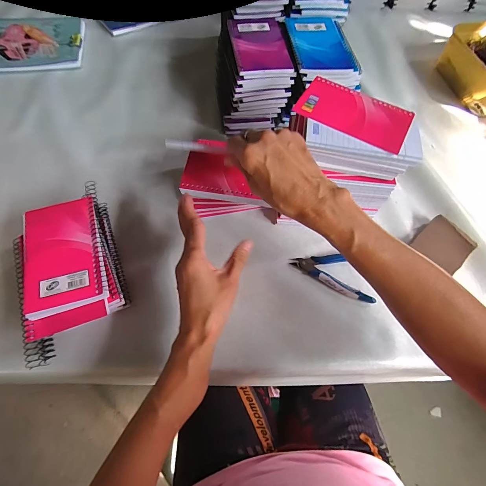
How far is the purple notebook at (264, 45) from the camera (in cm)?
45.2
